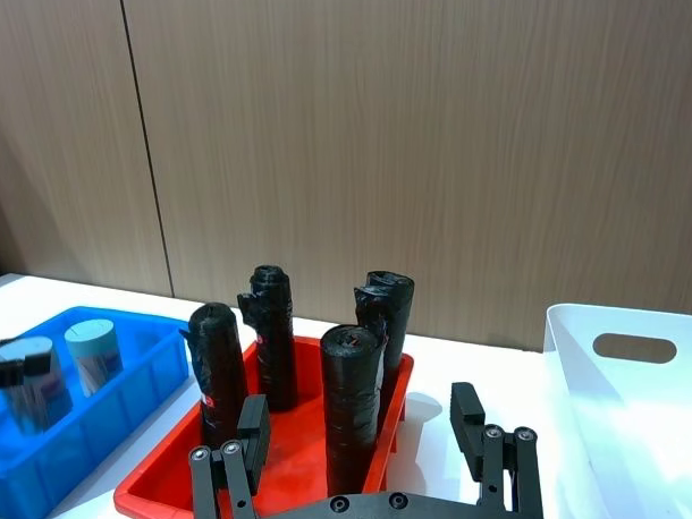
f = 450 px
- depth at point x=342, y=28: 53.5 centimeters
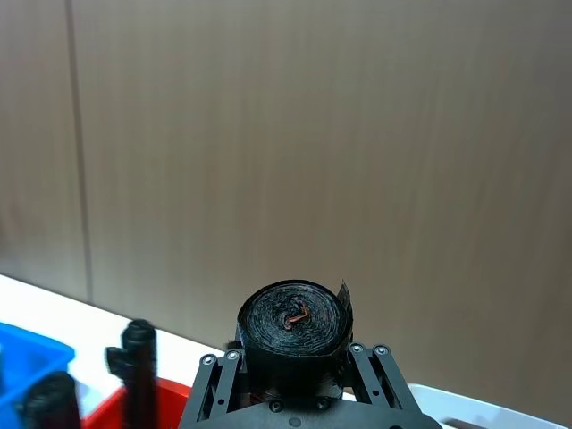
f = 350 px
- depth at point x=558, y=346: 41.1 centimeters
